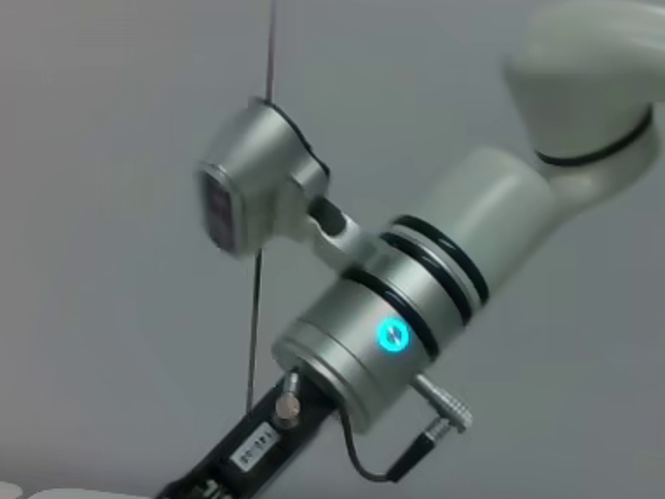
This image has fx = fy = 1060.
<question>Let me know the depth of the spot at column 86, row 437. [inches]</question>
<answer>32.5 in.</answer>
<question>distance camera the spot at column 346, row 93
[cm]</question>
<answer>The camera is 76.8 cm from the spot at column 346, row 93.</answer>
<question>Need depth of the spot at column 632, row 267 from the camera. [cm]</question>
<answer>About 75.3 cm from the camera.</answer>
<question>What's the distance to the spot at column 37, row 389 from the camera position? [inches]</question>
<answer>Approximately 32.5 in.</answer>
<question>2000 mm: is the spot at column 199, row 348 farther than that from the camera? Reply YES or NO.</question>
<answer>NO.</answer>
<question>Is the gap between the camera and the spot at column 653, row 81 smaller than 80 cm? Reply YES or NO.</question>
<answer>YES.</answer>
